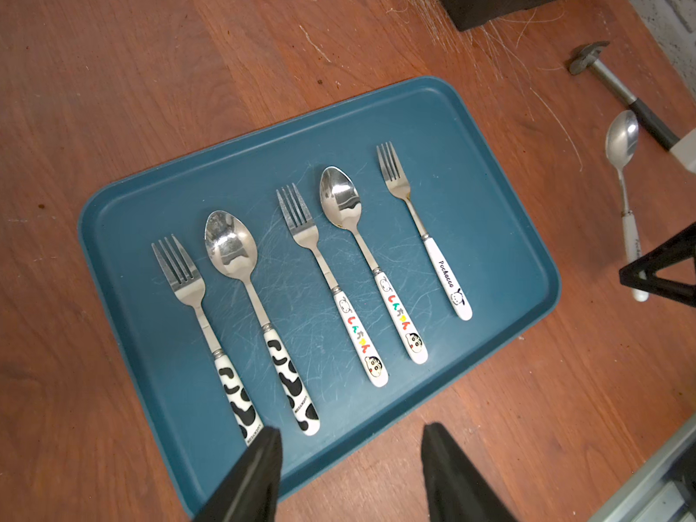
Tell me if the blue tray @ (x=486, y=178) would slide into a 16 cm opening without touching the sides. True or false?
False.
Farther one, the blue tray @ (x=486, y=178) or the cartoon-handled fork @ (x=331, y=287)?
The blue tray.
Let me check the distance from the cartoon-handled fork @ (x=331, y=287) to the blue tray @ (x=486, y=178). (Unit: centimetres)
20.3 cm.
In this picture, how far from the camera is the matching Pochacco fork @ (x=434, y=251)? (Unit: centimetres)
28.0 cm.
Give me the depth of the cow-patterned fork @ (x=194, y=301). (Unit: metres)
0.237 m.
